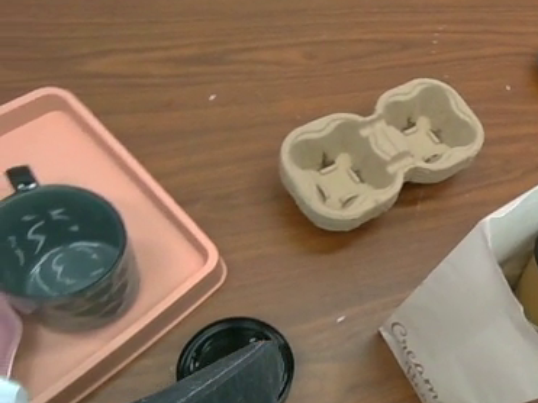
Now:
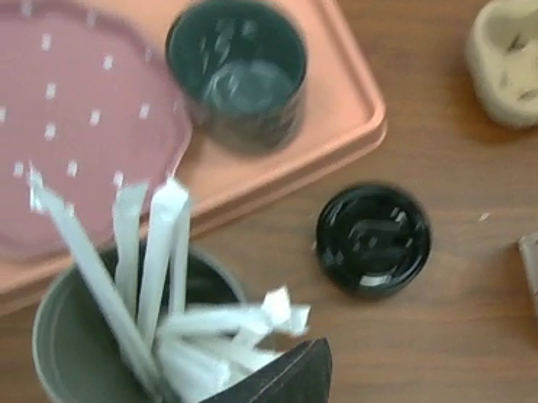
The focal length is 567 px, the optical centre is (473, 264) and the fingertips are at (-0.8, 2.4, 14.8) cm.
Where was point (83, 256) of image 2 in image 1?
out of view
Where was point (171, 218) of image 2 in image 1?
out of view
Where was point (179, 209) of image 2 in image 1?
[13, 402]
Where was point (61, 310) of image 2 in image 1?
out of view
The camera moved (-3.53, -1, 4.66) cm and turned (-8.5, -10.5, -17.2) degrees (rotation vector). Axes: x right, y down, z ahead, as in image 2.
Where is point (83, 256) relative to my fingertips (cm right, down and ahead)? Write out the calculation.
In image 1: out of view, so can't triangulate
Depth by eye: about 26.4 cm
Right of the camera: about -18.4 cm
Down from the camera: about -0.3 cm
Offset = (right, down, depth) - fingertips = (-18.4, -0.3, 26.4) - (-0.8, 2.4, 14.8) = (-17.6, -2.7, 11.6) cm
Between the fingers? no
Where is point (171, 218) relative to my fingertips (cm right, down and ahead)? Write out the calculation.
In image 1: out of view, so can't triangulate
Depth by eye: about 25.8 cm
Right of the camera: about -13.9 cm
Down from the camera: about -2.1 cm
Offset = (right, down, depth) - fingertips = (-13.9, -2.1, 25.8) - (-0.8, 2.4, 14.8) = (-13.1, -4.5, 11.0) cm
Between the fingers? no
